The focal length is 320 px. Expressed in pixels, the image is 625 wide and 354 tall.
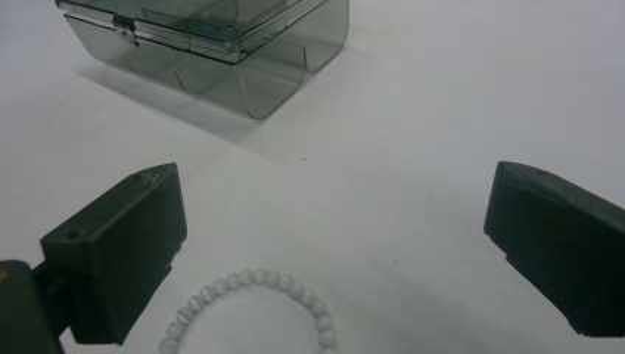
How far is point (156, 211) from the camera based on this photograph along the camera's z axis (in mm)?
74

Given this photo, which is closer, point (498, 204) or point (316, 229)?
point (498, 204)

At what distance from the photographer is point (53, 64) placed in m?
0.29

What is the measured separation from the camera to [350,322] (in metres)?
0.12

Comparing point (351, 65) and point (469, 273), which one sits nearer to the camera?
point (469, 273)

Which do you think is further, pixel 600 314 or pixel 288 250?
pixel 288 250

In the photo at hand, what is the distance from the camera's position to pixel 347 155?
0.584 feet

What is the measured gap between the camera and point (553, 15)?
0.854 feet

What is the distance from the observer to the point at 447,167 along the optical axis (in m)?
0.17

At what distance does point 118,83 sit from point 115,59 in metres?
0.02

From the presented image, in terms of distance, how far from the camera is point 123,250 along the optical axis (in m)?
0.06

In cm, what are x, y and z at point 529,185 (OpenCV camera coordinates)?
(5.1, 0.2, 7.4)

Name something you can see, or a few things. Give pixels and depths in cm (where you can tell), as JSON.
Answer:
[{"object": "box", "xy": [213, 44], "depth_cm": 17.8}, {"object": "bracelet", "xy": [246, 278]}]

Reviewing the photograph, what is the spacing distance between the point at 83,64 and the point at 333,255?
0.29 metres

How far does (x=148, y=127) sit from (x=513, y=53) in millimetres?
261

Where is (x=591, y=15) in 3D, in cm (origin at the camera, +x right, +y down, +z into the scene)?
(22.3, -12.8, 25.4)

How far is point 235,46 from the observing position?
173 millimetres

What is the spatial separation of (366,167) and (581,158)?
0.352 ft
